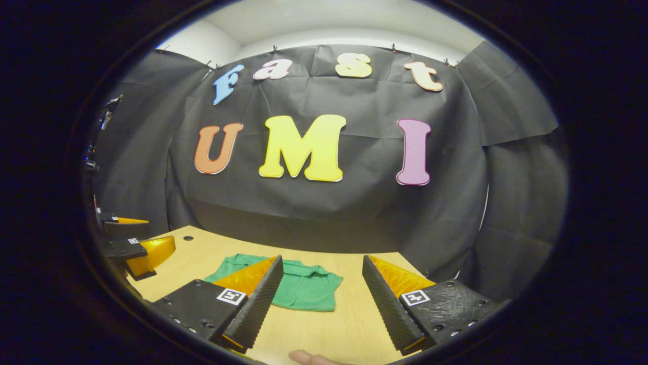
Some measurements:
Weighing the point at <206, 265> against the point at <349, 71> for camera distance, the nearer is the point at <206, 265>.
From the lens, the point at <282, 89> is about 676 mm away.
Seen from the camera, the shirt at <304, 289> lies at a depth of 394 mm.
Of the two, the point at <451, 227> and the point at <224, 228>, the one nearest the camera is the point at <451, 227>.
